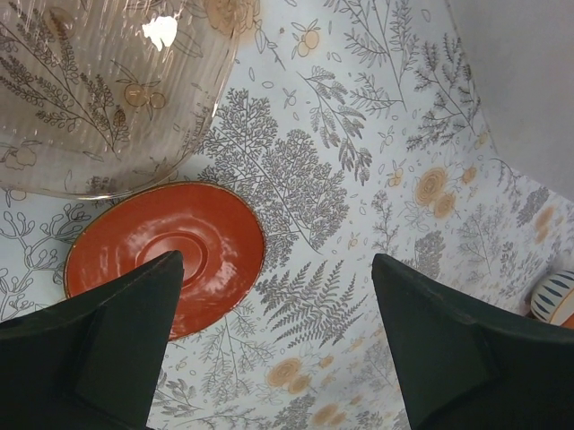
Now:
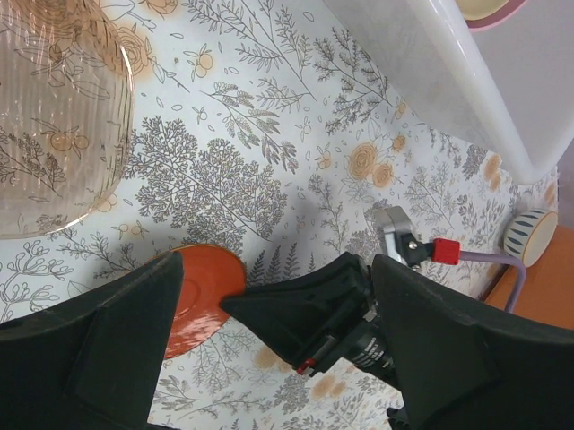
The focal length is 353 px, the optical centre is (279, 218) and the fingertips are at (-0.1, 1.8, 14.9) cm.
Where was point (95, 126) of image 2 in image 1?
[177, 86]
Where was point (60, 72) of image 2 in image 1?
[156, 13]
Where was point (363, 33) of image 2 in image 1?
[473, 48]
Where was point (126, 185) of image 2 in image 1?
[191, 161]
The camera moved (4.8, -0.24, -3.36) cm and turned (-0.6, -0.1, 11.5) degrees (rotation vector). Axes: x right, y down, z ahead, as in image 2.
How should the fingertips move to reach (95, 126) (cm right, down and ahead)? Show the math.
Same point in image 1: (177, 86)
Lens distortion: small
With the camera's turn undone = (177, 86) rotated by (0.6, 0.1, -11.5) degrees = (153, 105)
Shift in x = 153 - 95 = 58 px
Pixels from centre = 153 - 279 = -126 px
Depth = (focal length * move right - pixels from centre * move ahead) / shift = (353 * 4.8 - (-126) * (-3.36)) / 58 = (1694.4 - 423.36) / 58 = 1271.04 / 58 = 21.9 cm
Right of the camera: about -11.6 cm
Down from the camera: about -5.8 cm
From the fingertips = (right, down, depth) - fingertips = (-11.6, -5.8, 21.9) - (-0.1, 1.8, 14.9) = (-11.5, -7.6, 7.0) cm
Between the fingers? no
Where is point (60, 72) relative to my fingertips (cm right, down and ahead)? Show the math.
Same point in image 1: (156, 13)
Lens distortion: small
With the camera's turn undone = (156, 13) rotated by (0.6, 0.1, -11.5) degrees = (117, 37)
Shift in x = 117 - 60 = 57 px
Pixels from centre = 117 - 279 = -162 px
Depth = (focal length * move right - pixels from centre * move ahead) / shift = (353 * 4.8 - (-162) * (-3.36)) / 57 = (1694.4 - 544.32) / 57 = 1150.08 / 57 = 20.2 cm
Right of the camera: about -12.8 cm
Down from the camera: about -8.5 cm
From the fingertips = (right, down, depth) - fingertips = (-12.8, -8.5, 20.2) - (-0.1, 1.8, 14.9) = (-12.7, -10.3, 5.3) cm
Between the fingers? no
